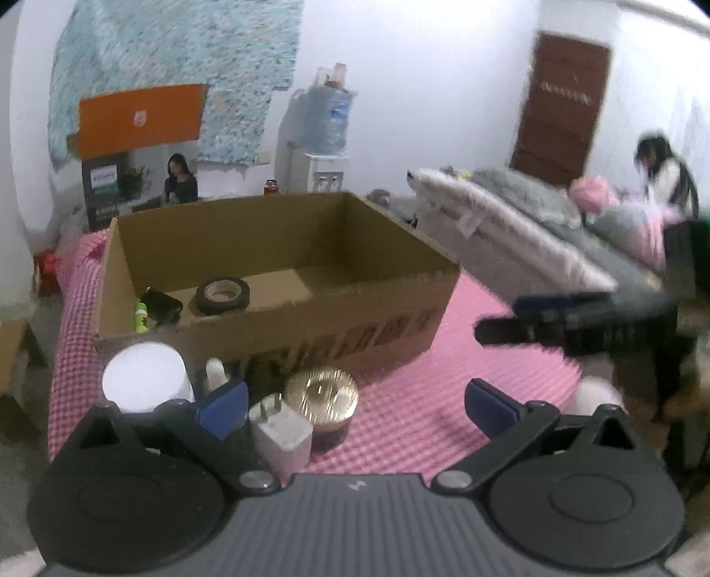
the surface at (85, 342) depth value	27.7cm.
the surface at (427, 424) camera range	27.3cm.
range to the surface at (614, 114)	183.6cm.
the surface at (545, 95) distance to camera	224.3cm.
